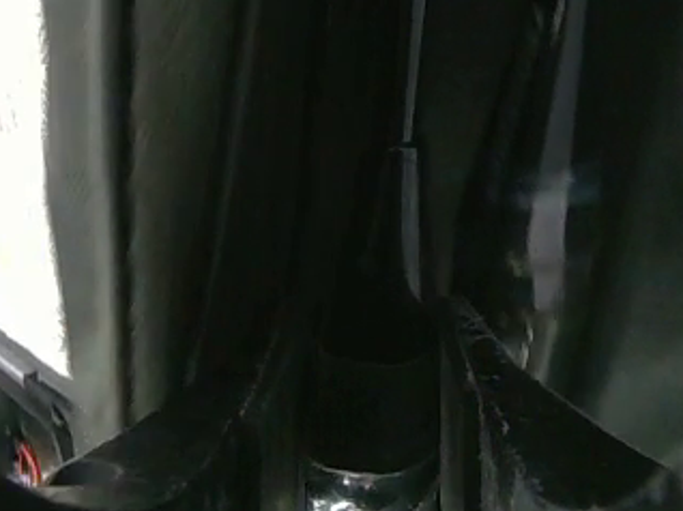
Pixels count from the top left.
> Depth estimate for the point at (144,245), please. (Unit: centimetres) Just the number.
11.5
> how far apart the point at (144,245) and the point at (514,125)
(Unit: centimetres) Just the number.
8.8
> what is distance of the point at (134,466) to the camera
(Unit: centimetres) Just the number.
7.7
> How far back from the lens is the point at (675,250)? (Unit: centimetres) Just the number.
17.8
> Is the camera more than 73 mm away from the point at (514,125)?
Yes.
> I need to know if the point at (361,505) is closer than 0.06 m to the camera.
No.
